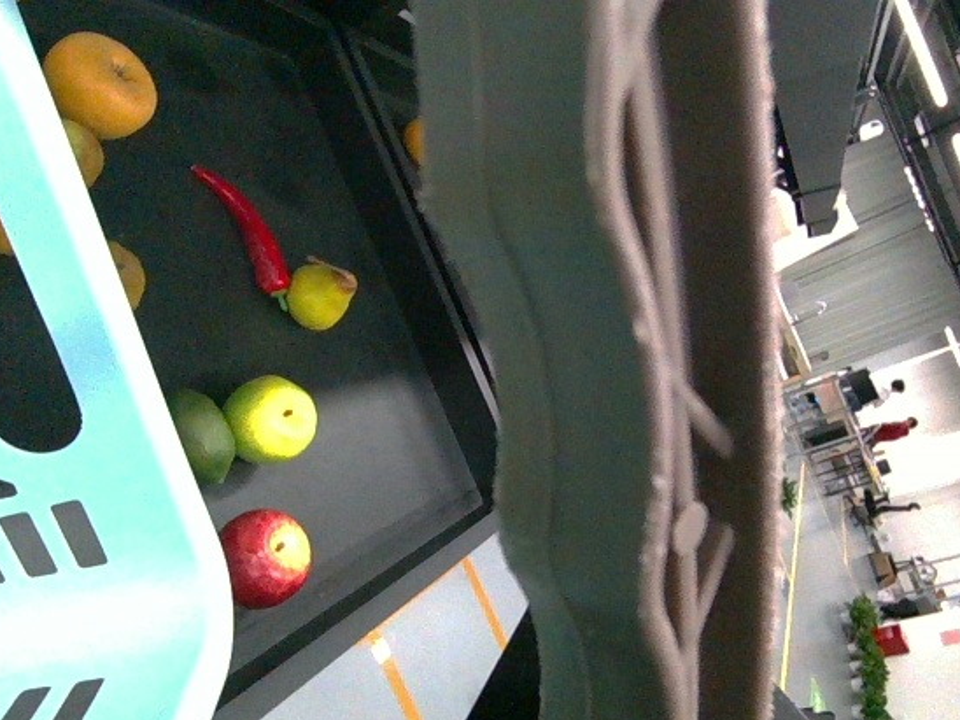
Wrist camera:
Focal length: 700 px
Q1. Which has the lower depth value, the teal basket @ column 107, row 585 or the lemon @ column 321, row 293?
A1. The teal basket.

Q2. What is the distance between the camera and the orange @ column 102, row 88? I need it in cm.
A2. 56.1 centimeters.

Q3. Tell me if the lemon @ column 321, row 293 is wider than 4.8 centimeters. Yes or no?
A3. Yes.

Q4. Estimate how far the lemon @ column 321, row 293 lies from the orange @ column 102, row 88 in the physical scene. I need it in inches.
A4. 9.7 inches.

